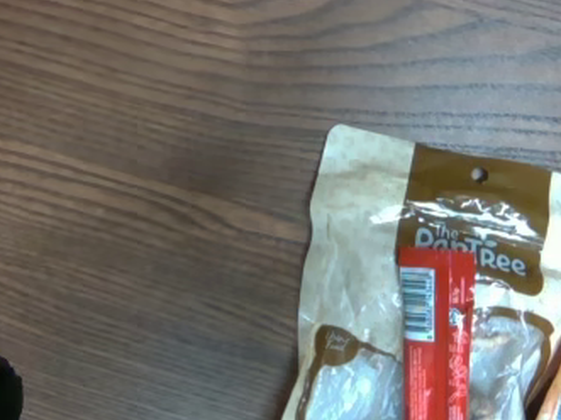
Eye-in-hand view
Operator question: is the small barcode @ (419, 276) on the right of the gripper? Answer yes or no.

Yes

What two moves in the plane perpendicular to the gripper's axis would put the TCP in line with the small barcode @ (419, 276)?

Right 5.4 centimetres, down 7.1 centimetres

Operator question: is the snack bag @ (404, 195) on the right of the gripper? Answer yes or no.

Yes

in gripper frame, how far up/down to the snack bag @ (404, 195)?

Down 4.5 centimetres

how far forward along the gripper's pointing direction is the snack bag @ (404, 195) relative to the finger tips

16.7 centimetres

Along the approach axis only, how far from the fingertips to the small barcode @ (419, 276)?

13.6 centimetres

